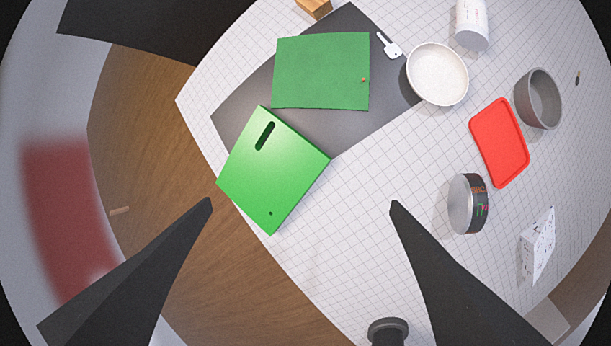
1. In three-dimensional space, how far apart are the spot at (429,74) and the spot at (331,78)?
15.3 cm
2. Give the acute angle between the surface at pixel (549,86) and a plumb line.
7 degrees
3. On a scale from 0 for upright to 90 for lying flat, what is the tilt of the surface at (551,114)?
9 degrees
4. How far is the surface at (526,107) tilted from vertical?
7 degrees
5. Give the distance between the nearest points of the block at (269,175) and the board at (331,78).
0.5 cm
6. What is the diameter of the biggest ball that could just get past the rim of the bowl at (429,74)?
9.6 cm
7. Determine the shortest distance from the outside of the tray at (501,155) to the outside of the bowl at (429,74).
3.9 cm
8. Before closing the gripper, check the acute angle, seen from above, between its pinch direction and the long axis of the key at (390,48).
59 degrees
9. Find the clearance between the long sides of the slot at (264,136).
1.4 cm
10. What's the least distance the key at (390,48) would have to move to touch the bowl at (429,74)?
1.9 cm
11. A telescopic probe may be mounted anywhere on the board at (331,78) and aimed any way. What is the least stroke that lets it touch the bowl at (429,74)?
5.6 cm
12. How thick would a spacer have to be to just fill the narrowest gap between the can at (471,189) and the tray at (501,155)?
4.3 cm
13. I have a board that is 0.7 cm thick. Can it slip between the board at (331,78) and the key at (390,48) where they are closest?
yes
